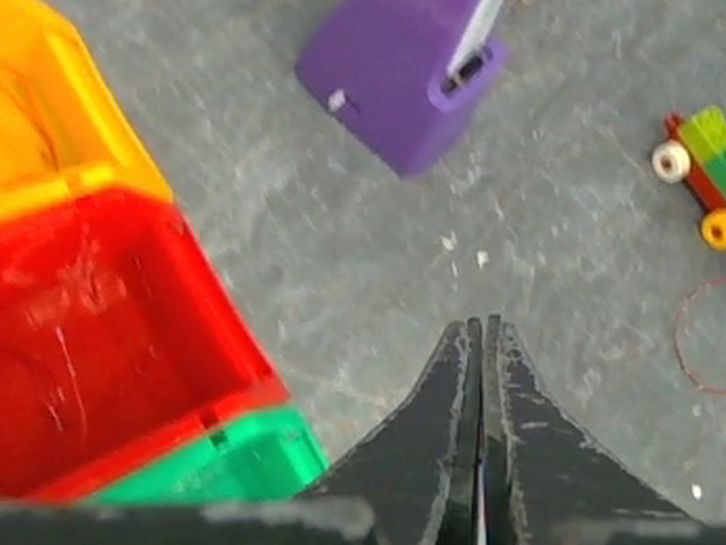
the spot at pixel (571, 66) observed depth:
68.8 centimeters
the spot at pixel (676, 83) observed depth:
72.5 centimeters
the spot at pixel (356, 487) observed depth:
8.5 centimeters
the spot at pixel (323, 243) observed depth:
54.6 centimeters
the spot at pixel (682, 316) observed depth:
62.2 centimeters
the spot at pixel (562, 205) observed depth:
62.6 centimeters
